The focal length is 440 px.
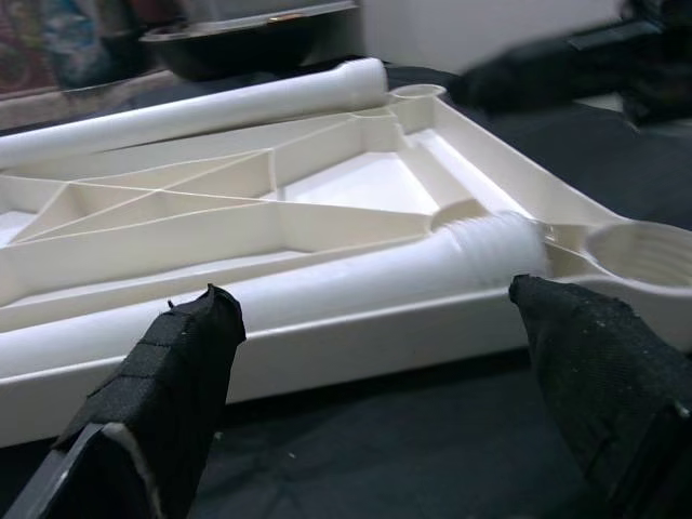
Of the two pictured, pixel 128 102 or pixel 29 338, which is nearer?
pixel 29 338

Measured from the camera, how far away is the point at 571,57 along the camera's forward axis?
0.163m

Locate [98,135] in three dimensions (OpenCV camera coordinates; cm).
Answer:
(-22.6, -11.3, 39.5)

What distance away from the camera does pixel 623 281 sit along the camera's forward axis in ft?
0.539

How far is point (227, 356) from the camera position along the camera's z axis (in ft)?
0.302

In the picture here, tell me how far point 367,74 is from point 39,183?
30.3 cm

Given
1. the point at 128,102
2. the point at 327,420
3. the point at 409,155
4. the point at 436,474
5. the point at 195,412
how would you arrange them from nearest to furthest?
the point at 195,412 < the point at 436,474 < the point at 327,420 < the point at 409,155 < the point at 128,102

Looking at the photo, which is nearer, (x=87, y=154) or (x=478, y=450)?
(x=478, y=450)

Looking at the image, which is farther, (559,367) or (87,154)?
(87,154)

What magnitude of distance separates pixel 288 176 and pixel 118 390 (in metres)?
0.311

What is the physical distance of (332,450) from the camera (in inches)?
6.30

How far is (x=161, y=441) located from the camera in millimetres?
64

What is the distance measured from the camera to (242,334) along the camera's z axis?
0.336 feet

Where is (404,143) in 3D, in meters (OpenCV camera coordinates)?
(0.046, -0.098, 0.365)

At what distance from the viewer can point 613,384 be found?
0.220 ft

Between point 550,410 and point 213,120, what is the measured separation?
1.285ft

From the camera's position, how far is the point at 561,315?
8.2 cm

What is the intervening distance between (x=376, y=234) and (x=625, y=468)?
0.600 feet

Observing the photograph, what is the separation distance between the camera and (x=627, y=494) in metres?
0.065

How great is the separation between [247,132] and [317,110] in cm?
6.9

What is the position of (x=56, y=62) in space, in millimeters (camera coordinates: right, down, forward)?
(-603, -410, 905)

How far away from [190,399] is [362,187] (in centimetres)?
28.4

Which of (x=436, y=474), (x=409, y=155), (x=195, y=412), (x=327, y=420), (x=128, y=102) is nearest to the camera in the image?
(x=195, y=412)
